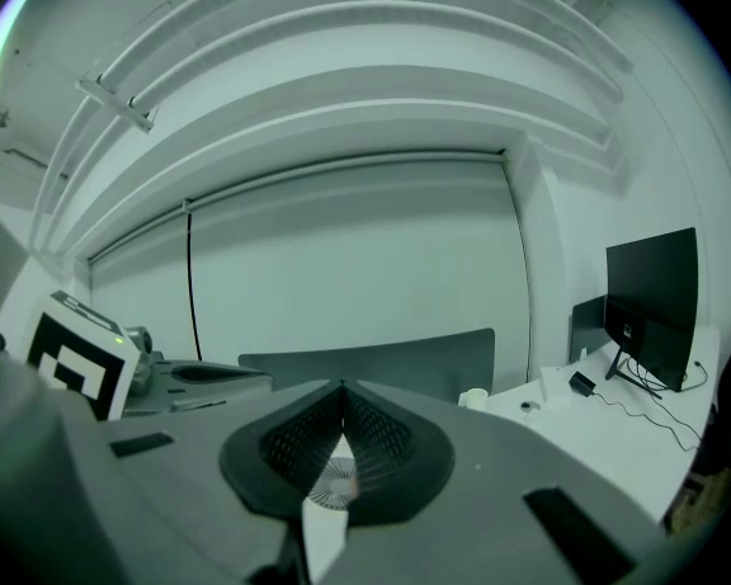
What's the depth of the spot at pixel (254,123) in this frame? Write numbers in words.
sixty centimetres

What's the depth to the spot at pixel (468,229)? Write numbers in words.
seventy-nine centimetres

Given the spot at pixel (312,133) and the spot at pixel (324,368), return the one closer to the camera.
the spot at pixel (324,368)

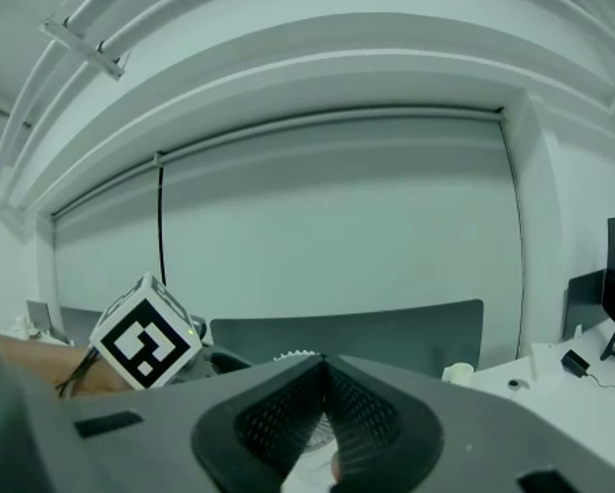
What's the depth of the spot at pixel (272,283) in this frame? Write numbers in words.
eighty-three centimetres

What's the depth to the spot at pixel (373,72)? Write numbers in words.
fifty-nine centimetres

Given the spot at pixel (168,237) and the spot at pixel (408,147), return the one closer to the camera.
the spot at pixel (408,147)

